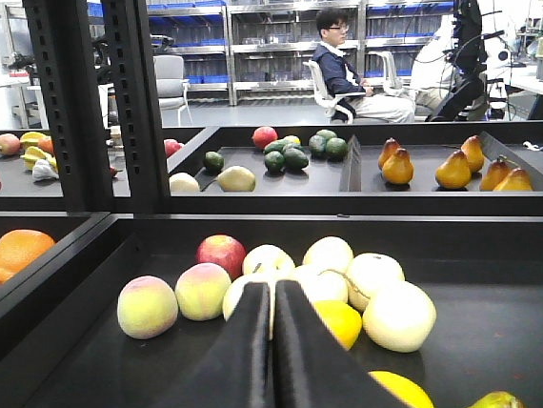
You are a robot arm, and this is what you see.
the dark red apple near <220, 255> depth (from camera) = 70.3 cm
camera-to-spot at pixel <194, 237> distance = 82.4 cm
the spot at pixel <501, 6> compared to the tray floor near <80, 394>, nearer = the tray floor near <80, 394>
the spot at pixel <427, 293> vs the spot at pixel <86, 175> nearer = the spot at pixel <427, 293>
